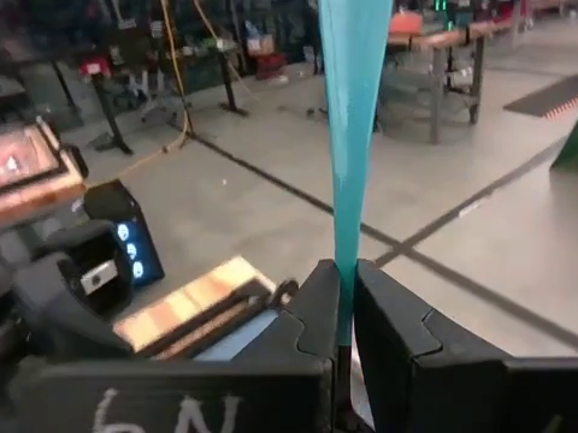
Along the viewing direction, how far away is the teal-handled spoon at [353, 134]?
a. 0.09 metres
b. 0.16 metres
a

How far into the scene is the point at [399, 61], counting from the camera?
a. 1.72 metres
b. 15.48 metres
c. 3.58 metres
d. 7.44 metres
c

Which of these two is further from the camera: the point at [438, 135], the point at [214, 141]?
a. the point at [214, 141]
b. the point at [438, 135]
a

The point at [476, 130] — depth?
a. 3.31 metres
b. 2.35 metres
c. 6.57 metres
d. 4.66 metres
a

